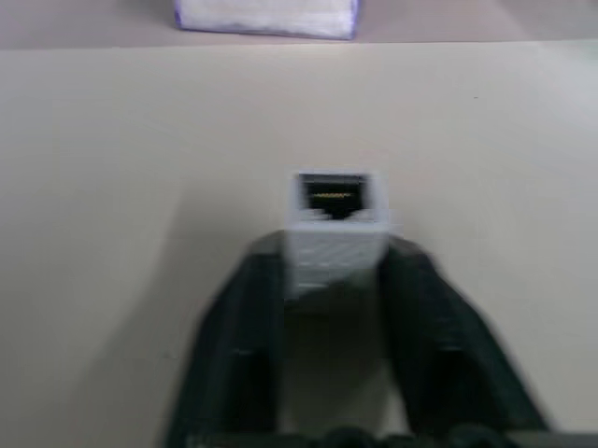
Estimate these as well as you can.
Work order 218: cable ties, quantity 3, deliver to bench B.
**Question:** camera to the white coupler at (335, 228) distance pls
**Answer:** About 2.9 inches.

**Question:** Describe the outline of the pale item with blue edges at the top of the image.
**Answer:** Roughly rectangular

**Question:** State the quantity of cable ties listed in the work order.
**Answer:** The work order lists 3 cable ties.

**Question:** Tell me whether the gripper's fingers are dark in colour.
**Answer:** Yes, the gripper's fingers are dark.

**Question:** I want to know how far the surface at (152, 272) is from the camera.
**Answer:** About 3.8 inches.

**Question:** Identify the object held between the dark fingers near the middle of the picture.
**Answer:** It is a small white connector with a socket in its end, like a network cable coupler.

